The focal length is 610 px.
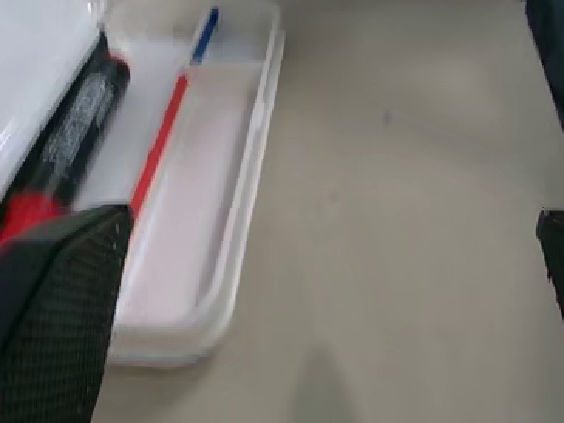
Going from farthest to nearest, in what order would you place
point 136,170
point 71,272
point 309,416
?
point 136,170
point 309,416
point 71,272

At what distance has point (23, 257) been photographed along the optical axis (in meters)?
0.074

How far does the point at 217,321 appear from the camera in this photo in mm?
186

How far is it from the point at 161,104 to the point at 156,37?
0.052 m

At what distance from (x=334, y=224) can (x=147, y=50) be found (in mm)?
137

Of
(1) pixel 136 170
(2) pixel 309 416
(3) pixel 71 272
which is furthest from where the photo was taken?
(1) pixel 136 170

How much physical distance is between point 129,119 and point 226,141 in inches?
1.83

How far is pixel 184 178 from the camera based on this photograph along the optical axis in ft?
0.765

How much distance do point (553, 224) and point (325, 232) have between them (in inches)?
4.81

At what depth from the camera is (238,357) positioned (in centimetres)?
18.8

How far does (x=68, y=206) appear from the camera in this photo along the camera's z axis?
0.222 m

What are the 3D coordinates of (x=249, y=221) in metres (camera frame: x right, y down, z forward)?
(-0.011, 0.003, 0.209)

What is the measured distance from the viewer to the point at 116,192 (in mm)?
232

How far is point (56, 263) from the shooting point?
73 millimetres

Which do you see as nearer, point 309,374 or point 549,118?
point 309,374

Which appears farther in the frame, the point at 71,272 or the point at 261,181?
the point at 261,181

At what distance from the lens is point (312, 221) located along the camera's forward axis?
22.0 cm

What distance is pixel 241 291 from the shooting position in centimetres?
20.3

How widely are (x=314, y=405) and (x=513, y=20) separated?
0.232m

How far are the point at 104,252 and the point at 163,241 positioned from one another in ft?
0.417

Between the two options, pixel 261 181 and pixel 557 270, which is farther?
pixel 261 181

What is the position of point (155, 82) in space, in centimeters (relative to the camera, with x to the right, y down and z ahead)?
(-5.7, -5.8, 27.2)

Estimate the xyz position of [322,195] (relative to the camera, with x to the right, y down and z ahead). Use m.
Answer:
(0.015, -0.006, 0.228)
